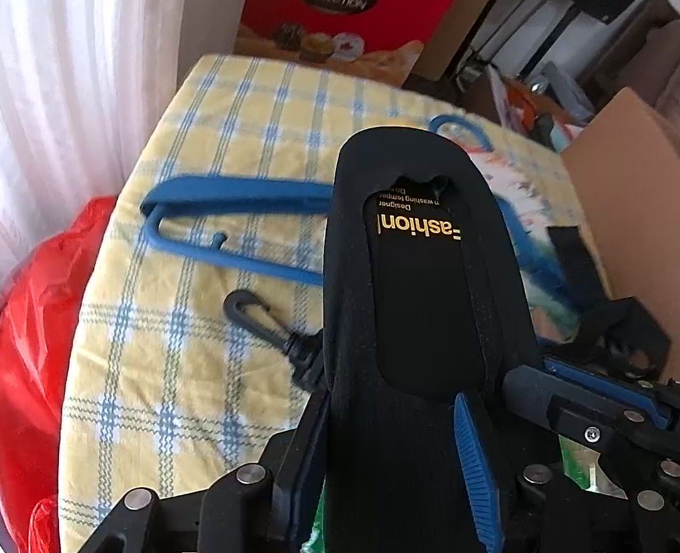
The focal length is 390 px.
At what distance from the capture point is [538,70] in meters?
0.95

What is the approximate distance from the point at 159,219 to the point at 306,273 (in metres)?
0.08

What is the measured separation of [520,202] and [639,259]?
11.3 centimetres

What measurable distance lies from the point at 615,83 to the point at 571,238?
1018 mm

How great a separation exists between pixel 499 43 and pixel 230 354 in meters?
1.12

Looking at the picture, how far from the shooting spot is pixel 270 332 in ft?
0.59

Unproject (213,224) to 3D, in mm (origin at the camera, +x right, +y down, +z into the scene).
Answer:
(-68, -28, 198)

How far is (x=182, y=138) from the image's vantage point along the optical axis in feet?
0.73

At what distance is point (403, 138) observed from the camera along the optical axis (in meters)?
0.16

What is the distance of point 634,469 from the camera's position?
0.07 m

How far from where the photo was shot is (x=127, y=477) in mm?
132

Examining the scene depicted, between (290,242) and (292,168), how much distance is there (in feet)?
0.18

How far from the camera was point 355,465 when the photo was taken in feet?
0.34

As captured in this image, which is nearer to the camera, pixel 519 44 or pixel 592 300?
pixel 592 300

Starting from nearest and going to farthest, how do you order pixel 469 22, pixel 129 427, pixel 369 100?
pixel 129 427, pixel 369 100, pixel 469 22

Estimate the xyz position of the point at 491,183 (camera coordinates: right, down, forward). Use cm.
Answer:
(11.4, -7.3, 27.6)

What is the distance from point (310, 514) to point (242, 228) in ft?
0.51

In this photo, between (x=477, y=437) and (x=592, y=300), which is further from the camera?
(x=592, y=300)

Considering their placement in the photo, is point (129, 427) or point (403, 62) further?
point (403, 62)

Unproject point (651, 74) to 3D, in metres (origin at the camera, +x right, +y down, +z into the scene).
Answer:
(0.812, -0.581, 0.692)

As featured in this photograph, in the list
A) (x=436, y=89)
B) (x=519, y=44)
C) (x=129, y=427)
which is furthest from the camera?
(x=519, y=44)

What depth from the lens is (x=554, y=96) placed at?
0.88 metres

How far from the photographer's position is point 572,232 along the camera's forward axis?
22.1 centimetres
